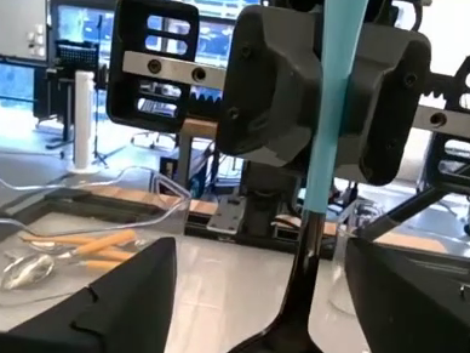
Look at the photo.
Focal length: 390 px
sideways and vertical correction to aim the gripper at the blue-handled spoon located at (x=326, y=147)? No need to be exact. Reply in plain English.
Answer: In the plane normal to the approach direction, the tool must move to align with the blue-handled spoon located at (x=326, y=147) by 2 cm to the right and 3 cm up.
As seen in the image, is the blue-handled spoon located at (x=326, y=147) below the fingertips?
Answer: No.
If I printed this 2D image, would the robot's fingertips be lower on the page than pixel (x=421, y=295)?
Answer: No.
